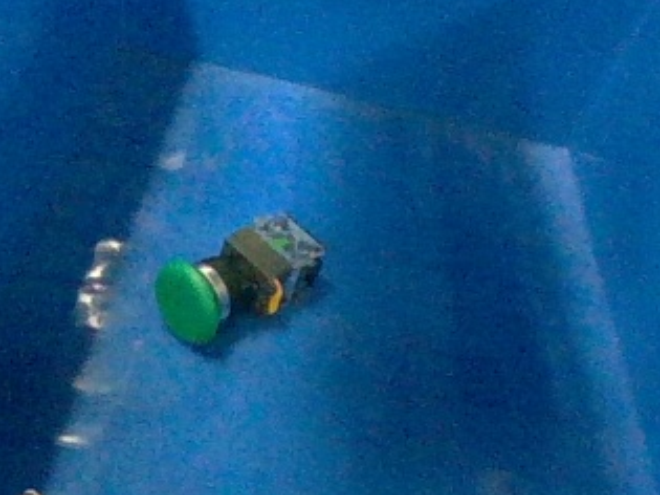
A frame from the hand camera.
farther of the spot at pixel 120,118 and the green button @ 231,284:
spot at pixel 120,118
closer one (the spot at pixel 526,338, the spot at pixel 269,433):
spot at pixel 269,433
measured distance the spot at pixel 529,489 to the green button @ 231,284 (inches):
6.3
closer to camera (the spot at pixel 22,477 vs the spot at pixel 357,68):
spot at pixel 22,477
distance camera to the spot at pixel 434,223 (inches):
19.5
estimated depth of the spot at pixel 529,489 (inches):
14.3
